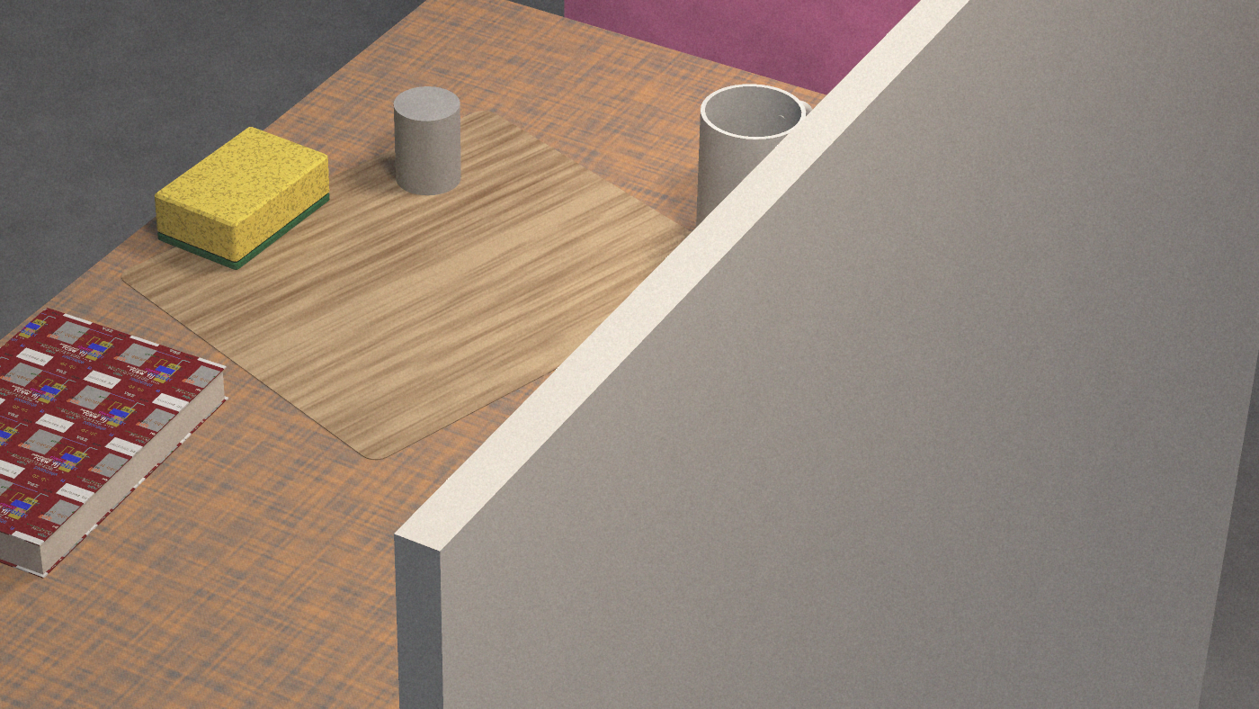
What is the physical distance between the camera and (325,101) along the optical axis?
2338mm

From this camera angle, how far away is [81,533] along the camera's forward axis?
191.4 cm

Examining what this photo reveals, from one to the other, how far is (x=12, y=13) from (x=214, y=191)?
1.651 m

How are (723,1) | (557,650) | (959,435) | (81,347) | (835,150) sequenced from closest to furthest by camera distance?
(557,650)
(835,150)
(959,435)
(81,347)
(723,1)

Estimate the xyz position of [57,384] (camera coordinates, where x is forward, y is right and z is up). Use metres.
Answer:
(2.000, -0.367, -0.019)

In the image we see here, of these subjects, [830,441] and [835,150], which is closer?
[835,150]

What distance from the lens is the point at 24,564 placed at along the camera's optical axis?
189.0 centimetres

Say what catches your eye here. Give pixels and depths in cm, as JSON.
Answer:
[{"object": "sponge", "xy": [242, 198], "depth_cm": 215.7}, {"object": "book", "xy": [86, 428], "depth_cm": 196.3}]

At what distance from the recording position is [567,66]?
2386mm

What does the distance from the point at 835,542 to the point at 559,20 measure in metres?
0.972

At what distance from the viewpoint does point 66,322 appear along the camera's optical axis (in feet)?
6.745

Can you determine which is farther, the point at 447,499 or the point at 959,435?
the point at 959,435

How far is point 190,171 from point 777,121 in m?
0.411

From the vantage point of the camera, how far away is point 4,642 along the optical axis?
1.837 meters

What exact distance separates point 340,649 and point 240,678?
0.204 ft

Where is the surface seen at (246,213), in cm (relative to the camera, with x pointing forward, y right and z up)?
(214.2, -26.2, 9.6)

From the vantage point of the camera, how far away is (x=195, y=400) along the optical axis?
6.558 ft

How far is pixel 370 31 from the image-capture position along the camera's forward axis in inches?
146.02
